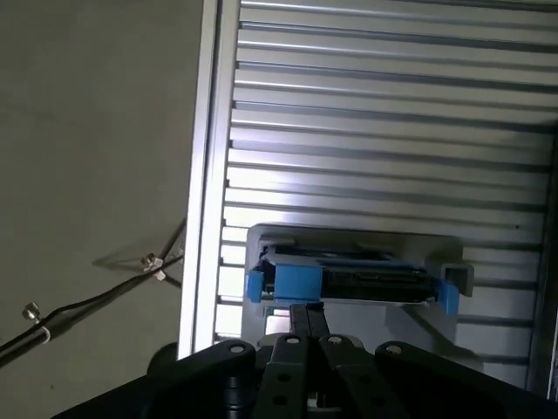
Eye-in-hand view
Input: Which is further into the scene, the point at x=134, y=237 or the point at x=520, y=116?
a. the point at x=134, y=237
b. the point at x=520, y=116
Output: a
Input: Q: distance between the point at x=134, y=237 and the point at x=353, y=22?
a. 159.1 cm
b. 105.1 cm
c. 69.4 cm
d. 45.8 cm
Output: b
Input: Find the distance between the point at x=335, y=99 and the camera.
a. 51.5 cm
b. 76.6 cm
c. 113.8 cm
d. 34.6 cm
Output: d
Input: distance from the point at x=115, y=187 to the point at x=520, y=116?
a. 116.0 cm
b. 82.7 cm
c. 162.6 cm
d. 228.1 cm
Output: a
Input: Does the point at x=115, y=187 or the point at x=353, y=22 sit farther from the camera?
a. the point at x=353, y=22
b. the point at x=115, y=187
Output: b
